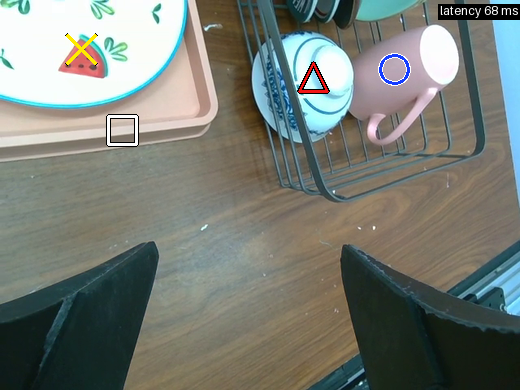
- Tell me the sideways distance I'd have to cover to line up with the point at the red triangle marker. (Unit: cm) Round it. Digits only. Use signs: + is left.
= -5
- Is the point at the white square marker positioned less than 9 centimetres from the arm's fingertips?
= no
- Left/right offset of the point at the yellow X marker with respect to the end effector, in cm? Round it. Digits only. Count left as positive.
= 13
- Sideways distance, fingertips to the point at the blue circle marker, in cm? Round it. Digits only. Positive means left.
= -14
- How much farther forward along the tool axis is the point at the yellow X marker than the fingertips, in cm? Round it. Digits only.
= 17
